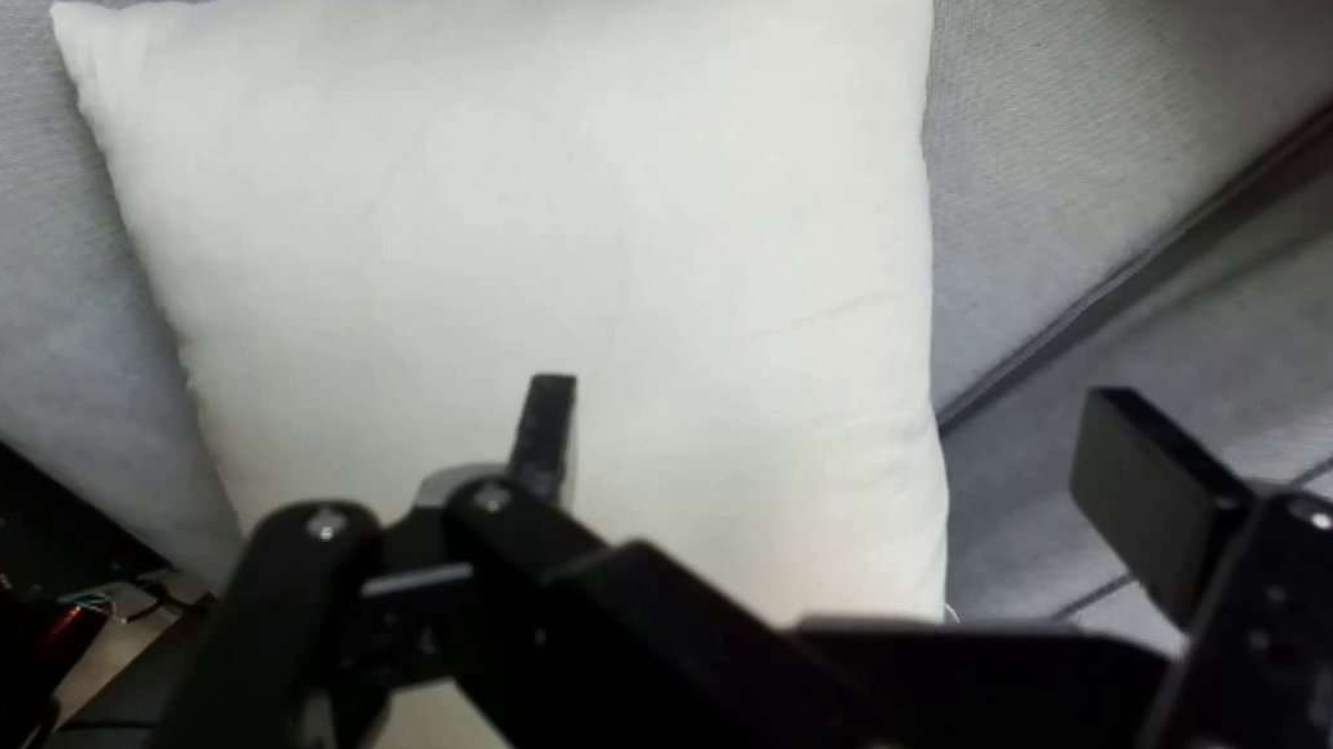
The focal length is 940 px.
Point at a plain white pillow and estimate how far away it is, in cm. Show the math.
Pixel: (493, 168)
Edges: (143, 263), (929, 239)
Size in the image = sqrt((929 - 143)**2 + (263 - 239)**2) = 786 px
True size ~ 23.7 cm
Depth = focal length * true size / size in the image = 940 * 23.7 / 786 = 28.3 cm
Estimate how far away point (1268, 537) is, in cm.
10.8
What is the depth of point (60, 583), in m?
0.755
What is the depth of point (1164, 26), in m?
0.367
